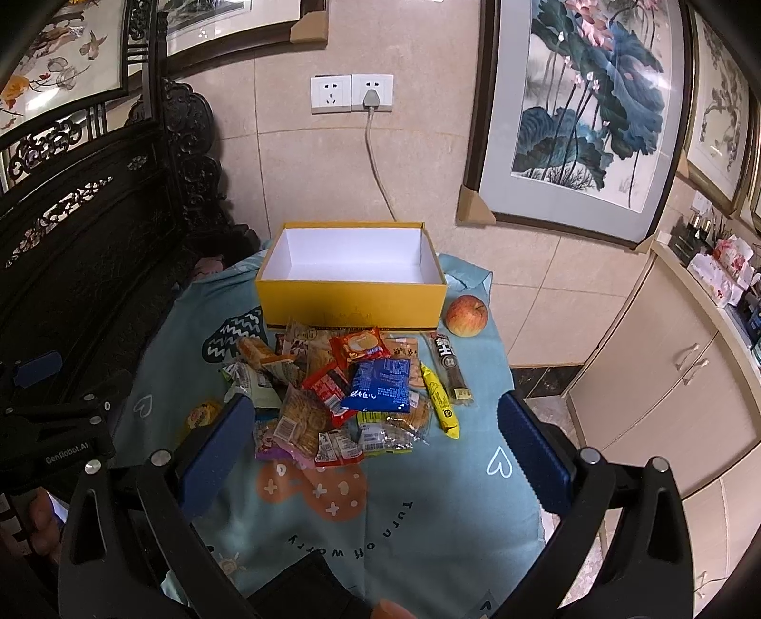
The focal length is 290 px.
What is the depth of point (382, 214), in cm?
67.6
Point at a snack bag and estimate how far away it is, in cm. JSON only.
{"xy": [440, 344], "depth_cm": 49.3}
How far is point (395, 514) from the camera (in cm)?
30.6
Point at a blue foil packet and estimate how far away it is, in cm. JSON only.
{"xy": [381, 381], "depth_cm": 38.9}
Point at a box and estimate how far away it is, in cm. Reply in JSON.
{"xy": [347, 267], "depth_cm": 68.0}
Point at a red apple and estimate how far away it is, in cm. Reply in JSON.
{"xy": [466, 319], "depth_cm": 50.1}
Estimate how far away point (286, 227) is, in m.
0.620
